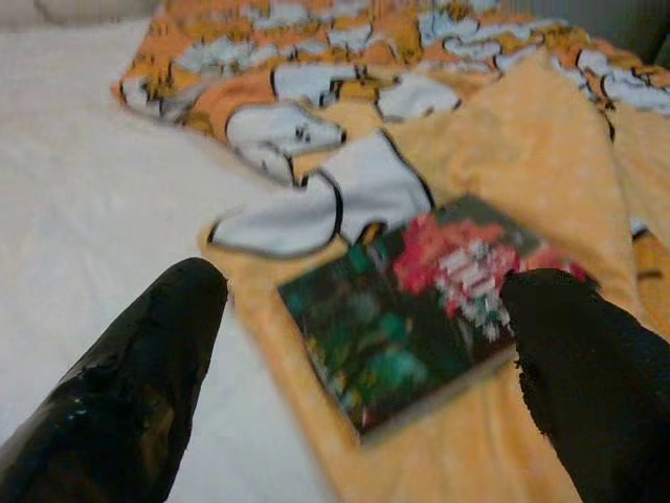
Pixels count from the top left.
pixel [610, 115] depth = 532 millimetres
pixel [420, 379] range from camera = 260 millimetres
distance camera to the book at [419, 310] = 293 millimetres
